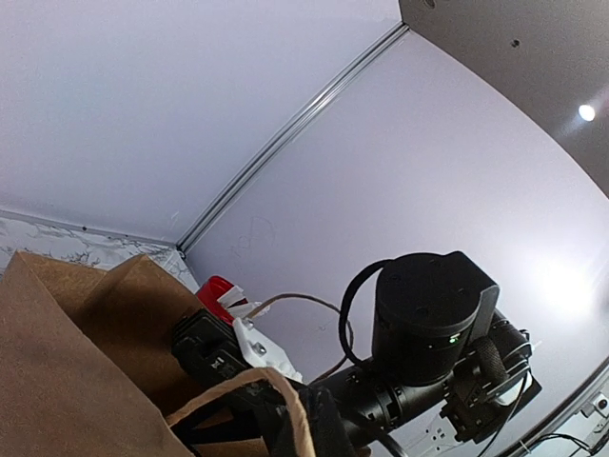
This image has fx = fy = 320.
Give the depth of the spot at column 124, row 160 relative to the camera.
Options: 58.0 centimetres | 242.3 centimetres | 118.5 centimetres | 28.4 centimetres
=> 58.0 centimetres
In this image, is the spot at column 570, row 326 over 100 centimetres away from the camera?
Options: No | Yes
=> No
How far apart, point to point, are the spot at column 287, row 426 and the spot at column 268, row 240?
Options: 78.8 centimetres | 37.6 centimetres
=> 78.8 centimetres
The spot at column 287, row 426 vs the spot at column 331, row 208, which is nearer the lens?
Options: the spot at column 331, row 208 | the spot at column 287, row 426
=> the spot at column 287, row 426
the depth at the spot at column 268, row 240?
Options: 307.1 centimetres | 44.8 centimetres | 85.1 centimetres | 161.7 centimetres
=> 85.1 centimetres
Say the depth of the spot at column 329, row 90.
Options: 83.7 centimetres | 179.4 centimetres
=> 83.7 centimetres
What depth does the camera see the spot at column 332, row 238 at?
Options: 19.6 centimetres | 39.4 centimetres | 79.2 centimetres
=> 79.2 centimetres
